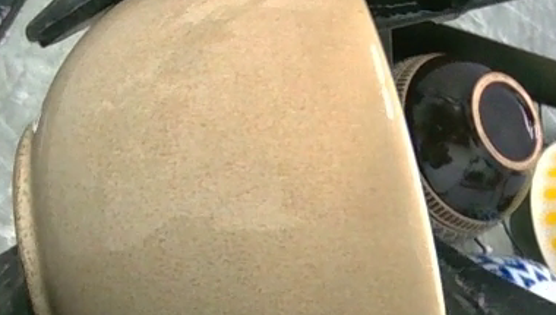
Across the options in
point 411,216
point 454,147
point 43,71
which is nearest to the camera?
point 411,216

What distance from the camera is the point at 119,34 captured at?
107 mm

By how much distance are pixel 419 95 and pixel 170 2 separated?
0.252 metres

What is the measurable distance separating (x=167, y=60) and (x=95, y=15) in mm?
37

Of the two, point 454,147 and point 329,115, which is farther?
point 454,147

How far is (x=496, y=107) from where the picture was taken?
1.095 feet

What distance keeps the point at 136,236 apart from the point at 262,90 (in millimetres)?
28

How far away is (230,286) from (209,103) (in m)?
0.026

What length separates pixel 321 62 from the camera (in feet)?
0.291

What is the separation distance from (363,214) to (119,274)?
3.7 centimetres

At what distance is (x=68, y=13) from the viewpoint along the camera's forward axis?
125mm

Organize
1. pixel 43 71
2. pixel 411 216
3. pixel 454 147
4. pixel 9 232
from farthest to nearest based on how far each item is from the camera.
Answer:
pixel 454 147 → pixel 43 71 → pixel 9 232 → pixel 411 216

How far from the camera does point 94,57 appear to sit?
10.7 cm

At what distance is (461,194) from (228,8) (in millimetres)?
260

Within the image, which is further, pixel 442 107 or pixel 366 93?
pixel 442 107

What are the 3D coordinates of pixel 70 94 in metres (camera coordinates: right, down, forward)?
(-0.035, -0.010, 0.105)

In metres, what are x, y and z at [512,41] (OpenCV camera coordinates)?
(0.187, -0.092, 0.508)

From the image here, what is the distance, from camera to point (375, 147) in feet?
0.276

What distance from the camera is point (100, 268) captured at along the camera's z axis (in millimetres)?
94

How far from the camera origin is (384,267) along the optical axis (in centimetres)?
8.4

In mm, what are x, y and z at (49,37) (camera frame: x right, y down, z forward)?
(-48, -25, 132)

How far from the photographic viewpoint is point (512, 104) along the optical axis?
13.41 inches

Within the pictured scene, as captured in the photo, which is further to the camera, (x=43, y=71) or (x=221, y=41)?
(x=43, y=71)
